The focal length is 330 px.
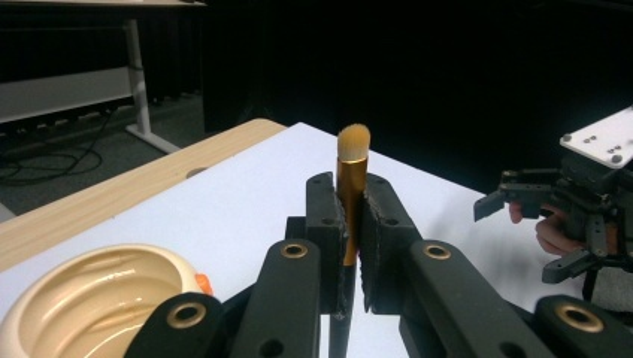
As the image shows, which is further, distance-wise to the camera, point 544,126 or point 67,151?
point 67,151

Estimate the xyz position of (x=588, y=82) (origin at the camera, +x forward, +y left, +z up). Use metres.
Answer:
(0.902, -0.764, 0.271)

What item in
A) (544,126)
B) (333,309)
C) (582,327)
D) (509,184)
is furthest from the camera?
(544,126)

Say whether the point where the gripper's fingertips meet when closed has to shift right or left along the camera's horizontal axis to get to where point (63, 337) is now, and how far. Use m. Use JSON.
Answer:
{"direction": "left", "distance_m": 0.178}

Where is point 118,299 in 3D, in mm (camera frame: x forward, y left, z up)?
(238, 147, -89)

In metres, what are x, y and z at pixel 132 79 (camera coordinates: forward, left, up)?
(1.597, 0.915, 0.494)

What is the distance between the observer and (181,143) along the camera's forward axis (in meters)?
1.83

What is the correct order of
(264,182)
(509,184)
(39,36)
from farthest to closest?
(39,36) → (264,182) → (509,184)

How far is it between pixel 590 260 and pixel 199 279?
0.33 meters

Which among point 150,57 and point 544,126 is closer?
point 544,126

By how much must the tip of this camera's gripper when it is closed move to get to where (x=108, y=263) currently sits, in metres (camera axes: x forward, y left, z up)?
(0.106, 0.152, -0.050)

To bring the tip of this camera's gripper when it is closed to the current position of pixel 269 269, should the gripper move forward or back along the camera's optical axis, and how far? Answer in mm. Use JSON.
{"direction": "back", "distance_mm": 50}

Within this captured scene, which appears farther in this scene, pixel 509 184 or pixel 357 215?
pixel 509 184

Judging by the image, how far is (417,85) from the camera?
44.89 inches

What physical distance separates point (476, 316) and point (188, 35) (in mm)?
2467

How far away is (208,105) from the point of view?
1.60 meters

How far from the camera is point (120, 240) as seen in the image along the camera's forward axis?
0.34 m

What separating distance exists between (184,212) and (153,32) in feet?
6.50

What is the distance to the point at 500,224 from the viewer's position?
1.566 feet

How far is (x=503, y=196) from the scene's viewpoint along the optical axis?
357mm

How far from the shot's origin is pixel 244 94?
1.62 meters

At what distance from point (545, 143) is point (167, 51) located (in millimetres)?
2112

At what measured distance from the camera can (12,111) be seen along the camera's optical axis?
1.31 meters

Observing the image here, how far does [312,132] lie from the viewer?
0.63 meters

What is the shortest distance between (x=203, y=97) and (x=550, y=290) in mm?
1543

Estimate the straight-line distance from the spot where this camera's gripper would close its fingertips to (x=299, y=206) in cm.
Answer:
32.7

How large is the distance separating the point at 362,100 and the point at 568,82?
64.9 centimetres
